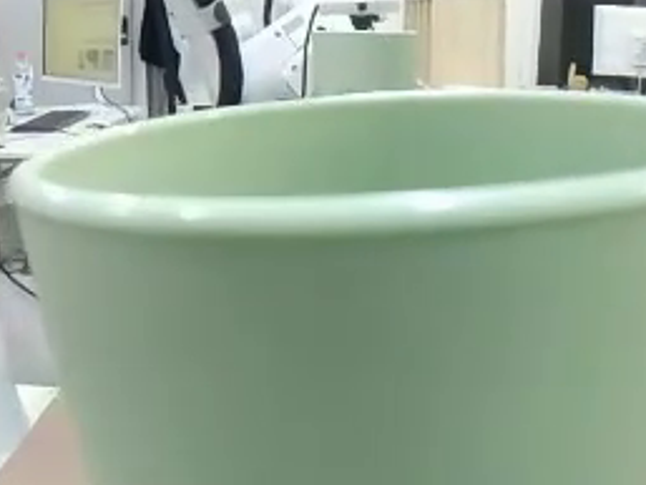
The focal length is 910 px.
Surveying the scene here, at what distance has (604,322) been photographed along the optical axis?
6.3 cm

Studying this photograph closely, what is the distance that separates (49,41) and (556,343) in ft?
12.936

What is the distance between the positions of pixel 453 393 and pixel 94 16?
3740mm

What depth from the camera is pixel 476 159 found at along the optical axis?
0.126 meters

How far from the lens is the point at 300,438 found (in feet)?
0.213

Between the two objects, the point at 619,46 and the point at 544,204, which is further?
the point at 619,46

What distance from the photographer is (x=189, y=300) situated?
6.4 centimetres

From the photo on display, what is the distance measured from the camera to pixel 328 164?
0.130 m

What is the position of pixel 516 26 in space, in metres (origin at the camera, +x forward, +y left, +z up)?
(5.574, -1.233, 1.399)

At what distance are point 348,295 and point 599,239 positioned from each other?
0.059 ft

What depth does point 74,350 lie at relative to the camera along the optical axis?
75 mm

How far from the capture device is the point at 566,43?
5561 millimetres

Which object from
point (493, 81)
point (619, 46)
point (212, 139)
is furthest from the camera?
point (619, 46)

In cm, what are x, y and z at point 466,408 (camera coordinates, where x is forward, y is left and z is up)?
(6.3, -1.0, -1.2)

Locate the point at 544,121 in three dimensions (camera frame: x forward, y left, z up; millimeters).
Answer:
(118, -30, 16)

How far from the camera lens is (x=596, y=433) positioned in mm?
66

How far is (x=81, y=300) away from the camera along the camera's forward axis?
7.1 cm

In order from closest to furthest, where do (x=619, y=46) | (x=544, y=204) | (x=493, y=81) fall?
(x=544, y=204) < (x=493, y=81) < (x=619, y=46)

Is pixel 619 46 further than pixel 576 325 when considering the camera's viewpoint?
Yes

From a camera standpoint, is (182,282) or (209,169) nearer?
(182,282)

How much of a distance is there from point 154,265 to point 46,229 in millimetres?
13
